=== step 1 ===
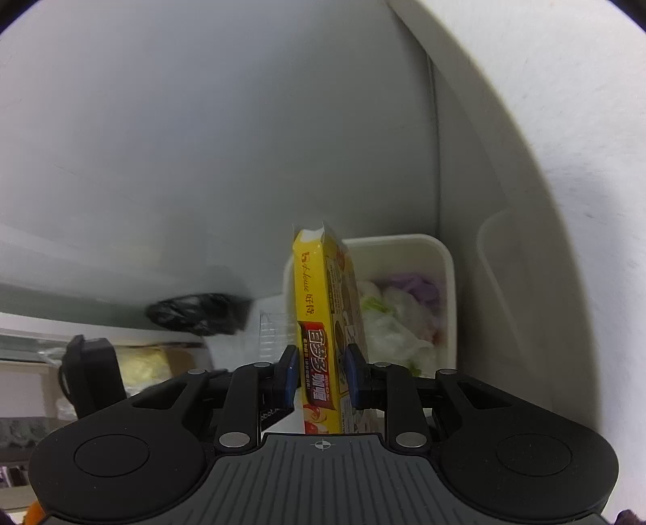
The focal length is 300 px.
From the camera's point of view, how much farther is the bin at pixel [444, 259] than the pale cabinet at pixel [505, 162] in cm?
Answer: 22.1cm
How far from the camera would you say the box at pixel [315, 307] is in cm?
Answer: 12.6cm
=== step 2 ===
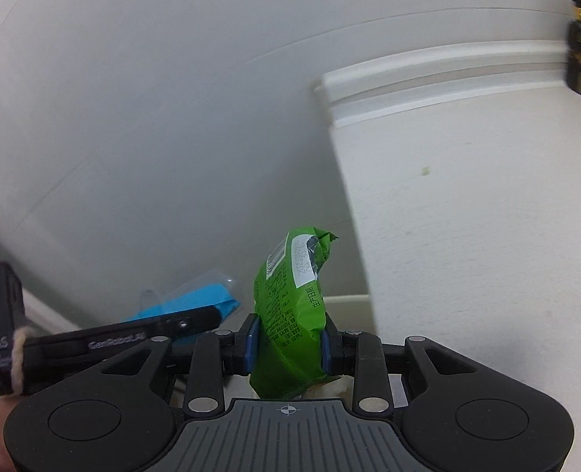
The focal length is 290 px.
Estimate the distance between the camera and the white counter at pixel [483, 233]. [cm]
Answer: 18.7cm
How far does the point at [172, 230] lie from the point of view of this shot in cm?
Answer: 51.3cm
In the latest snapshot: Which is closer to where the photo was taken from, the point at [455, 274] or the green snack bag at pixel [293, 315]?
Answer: the green snack bag at pixel [293, 315]
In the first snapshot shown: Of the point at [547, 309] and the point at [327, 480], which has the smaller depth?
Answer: the point at [327, 480]
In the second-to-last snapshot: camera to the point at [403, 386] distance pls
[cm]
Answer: 8.3cm
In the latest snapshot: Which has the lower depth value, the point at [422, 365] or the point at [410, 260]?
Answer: the point at [422, 365]
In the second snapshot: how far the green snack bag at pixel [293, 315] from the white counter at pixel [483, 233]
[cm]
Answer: 16.9cm
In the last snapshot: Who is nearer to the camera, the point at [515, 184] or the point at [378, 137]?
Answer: the point at [515, 184]
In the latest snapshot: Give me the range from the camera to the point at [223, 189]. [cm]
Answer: 44.7cm
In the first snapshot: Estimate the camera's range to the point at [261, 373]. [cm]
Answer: 9.1cm
